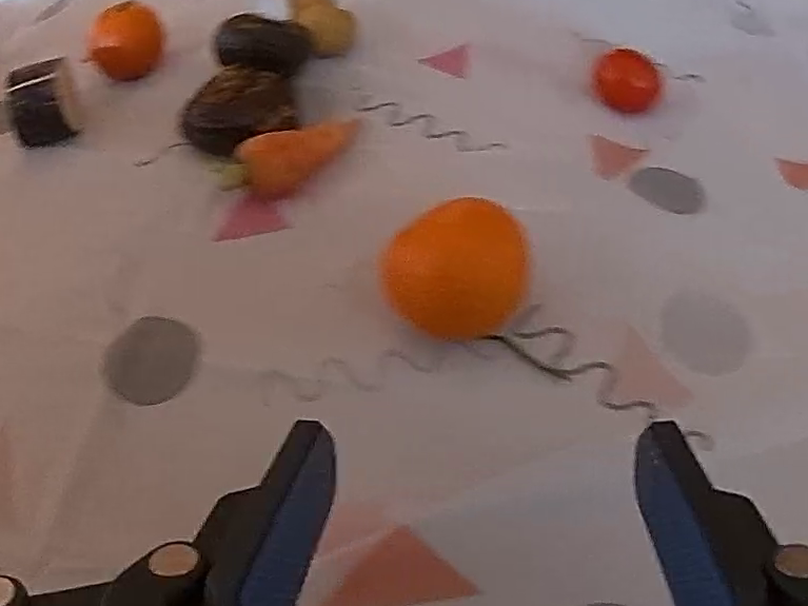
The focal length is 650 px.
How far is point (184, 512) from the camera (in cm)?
14.0
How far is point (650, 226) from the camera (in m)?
0.222
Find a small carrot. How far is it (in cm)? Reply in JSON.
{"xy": [283, 159], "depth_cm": 21.2}
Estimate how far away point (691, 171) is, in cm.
24.5
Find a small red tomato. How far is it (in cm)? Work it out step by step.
Pixel: (629, 83)
Opposite edges: (594, 81), (662, 81)
Apparent size = 662 - 594 = 68 px
Actual size ≈ 2.9 cm
Distance = focal length × actual size / apparent size = 650 × 2.9 / 68 = 27.7 cm
